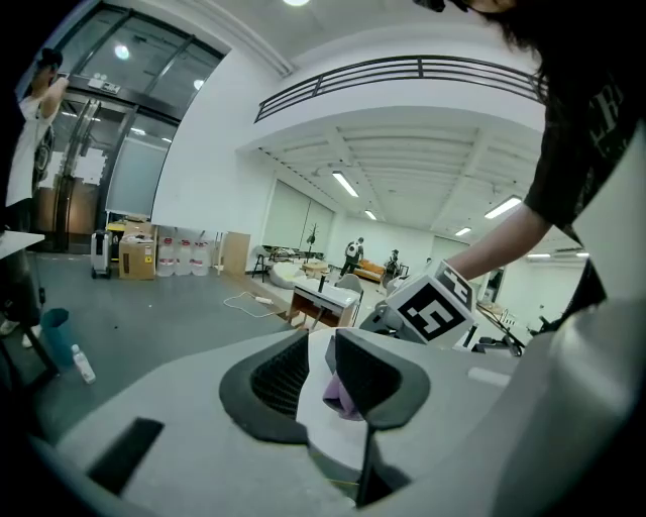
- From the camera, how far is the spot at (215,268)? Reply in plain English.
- The depth of the spot at (215,268) is 100.9 inches.
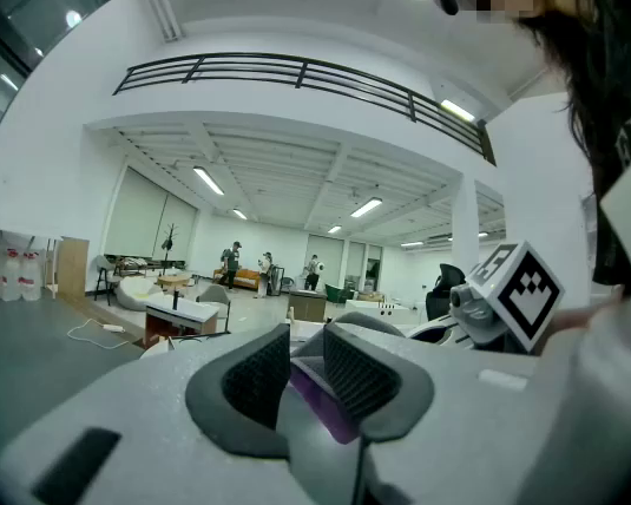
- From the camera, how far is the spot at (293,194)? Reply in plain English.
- The depth of the spot at (293,194) is 157.2 inches.
